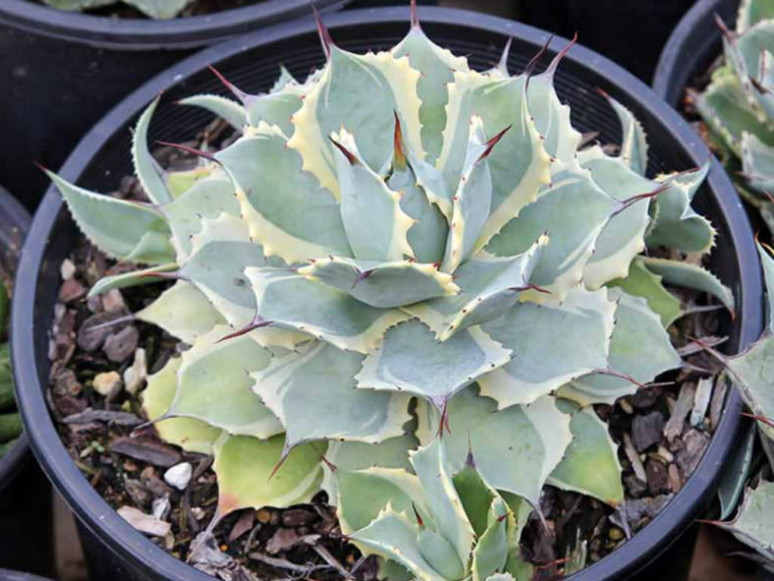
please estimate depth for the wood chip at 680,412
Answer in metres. 0.623 m
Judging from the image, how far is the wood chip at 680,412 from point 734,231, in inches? 2.9 in
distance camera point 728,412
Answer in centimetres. 59.5 cm
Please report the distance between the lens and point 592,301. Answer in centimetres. 57.2 cm
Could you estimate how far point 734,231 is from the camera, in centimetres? 63.4 cm
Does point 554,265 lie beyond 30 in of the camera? no
